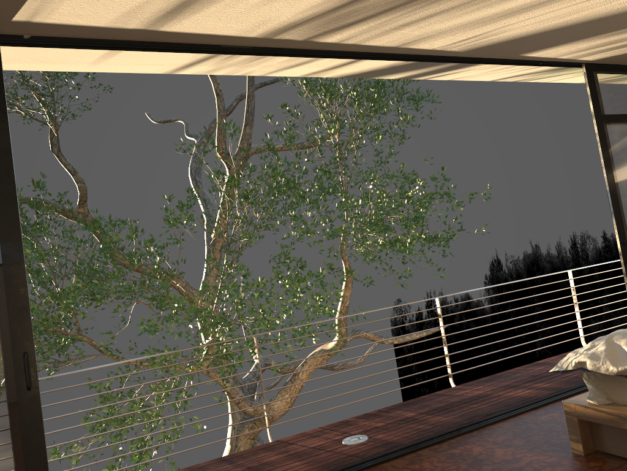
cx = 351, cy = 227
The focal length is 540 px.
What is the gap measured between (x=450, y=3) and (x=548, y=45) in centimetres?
135

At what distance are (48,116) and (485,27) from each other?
26.6ft

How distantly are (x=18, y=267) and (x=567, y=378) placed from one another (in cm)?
384

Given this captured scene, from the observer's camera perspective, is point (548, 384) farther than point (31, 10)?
Yes

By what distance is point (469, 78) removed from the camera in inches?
187

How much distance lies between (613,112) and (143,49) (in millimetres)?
3647

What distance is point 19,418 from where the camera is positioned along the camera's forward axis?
2.40 m

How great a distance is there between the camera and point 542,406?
3.70 metres

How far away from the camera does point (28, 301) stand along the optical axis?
2473 mm

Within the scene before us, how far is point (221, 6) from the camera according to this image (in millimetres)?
2451

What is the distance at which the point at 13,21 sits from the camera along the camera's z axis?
7.95 feet

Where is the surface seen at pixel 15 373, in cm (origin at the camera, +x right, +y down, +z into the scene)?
(-150, 65, 241)

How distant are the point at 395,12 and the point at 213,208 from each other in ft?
35.5

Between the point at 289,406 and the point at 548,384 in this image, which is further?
the point at 289,406

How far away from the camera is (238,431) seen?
1120 cm

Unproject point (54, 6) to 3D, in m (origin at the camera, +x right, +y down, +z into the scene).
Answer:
(-1.25, -0.93, 2.29)

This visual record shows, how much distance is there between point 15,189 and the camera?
2.51 meters

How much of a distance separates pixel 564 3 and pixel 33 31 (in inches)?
104

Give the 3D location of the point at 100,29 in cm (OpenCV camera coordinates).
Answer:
(-121, -96, 262)

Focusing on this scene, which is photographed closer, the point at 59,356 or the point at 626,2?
the point at 626,2

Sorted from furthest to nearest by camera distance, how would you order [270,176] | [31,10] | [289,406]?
1. [289,406]
2. [270,176]
3. [31,10]

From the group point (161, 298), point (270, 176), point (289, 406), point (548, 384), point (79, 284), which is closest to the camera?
point (548, 384)

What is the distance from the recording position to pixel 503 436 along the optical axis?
3.25 metres
